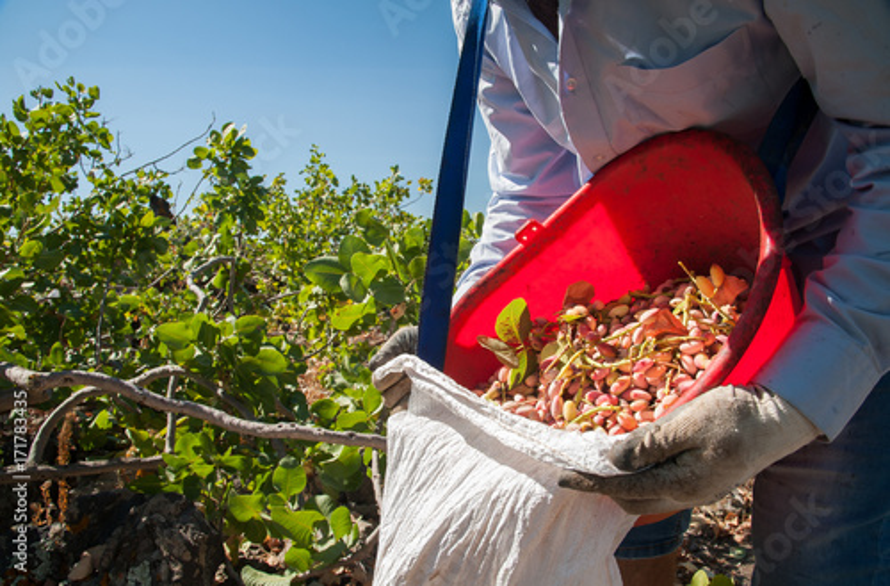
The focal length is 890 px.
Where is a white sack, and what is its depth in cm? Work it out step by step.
Location: (490, 496)
Opposite edges: (388, 447), (616, 565)
Apparent size = √((616 - 388)² + (565 - 447)²) = 257 px
Actual size ≈ 22.9 cm
Depth = focal length · actual size / apparent size = 890 · 22.9 / 257 = 79.3 cm
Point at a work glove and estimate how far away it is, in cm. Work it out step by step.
Location: (700, 451)
Opposite edges: (559, 485), (800, 414)
Apparent size = √((800 - 559)² + (485 - 414)²) = 251 px
Actual size ≈ 20.6 cm
Depth = focal length · actual size / apparent size = 890 · 20.6 / 251 = 73.0 cm
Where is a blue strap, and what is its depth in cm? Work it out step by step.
Location: (787, 132)
Opposite edges: (780, 202), (803, 79)
Apparent size = √((803 - 780)² + (202 - 79)²) = 125 px
Actual size ≈ 12.2 cm
Depth = focal length · actual size / apparent size = 890 · 12.2 / 125 = 86.9 cm
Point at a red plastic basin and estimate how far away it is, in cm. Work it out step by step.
Location: (648, 248)
Opposite edges: (456, 305), (780, 212)
Apparent size = √((780 - 456)² + (305 - 212)²) = 337 px
Actual size ≈ 39.0 cm
Depth = focal length · actual size / apparent size = 890 · 39.0 / 337 = 103.0 cm
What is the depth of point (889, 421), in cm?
84.1
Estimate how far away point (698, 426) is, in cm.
72.5
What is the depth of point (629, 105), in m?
0.937
